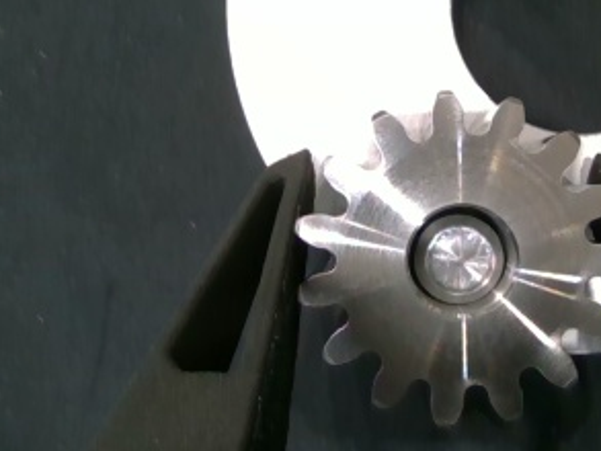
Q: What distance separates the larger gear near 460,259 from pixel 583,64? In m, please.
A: 0.06
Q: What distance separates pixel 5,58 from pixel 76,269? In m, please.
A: 0.05
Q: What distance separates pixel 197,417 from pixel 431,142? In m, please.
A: 0.05
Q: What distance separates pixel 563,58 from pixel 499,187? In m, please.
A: 0.06
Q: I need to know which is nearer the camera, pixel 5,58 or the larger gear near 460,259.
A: larger gear near 460,259
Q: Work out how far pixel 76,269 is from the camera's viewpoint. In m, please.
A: 0.15
